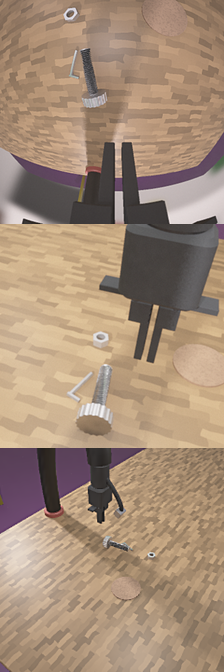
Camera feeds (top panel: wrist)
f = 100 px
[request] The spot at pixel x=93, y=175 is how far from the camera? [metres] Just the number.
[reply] 0.353
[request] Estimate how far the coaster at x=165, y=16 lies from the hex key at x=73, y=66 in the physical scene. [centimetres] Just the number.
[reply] 20.5
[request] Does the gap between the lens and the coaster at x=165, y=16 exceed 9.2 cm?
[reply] yes
